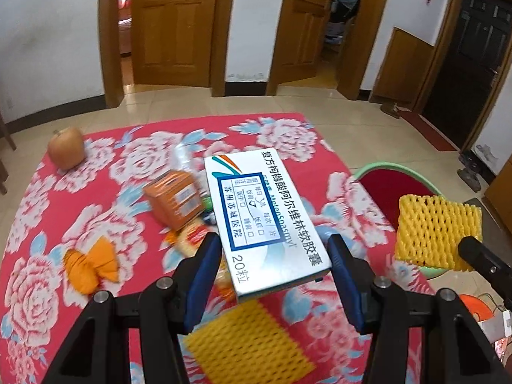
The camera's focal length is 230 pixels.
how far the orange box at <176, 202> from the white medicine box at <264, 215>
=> 127mm
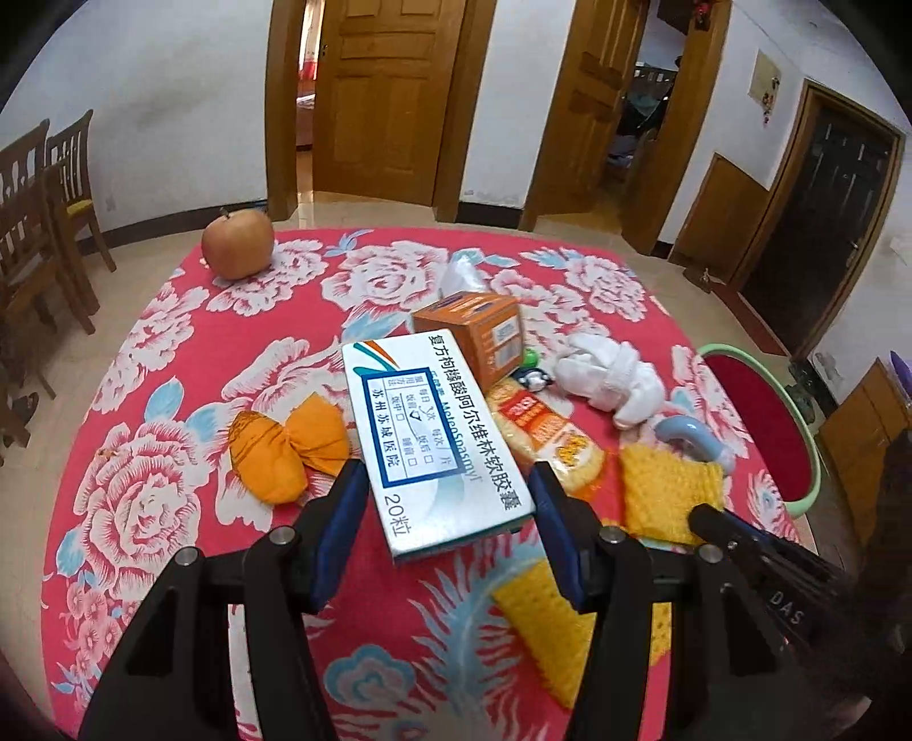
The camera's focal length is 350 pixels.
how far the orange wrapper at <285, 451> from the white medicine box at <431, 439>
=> 81mm
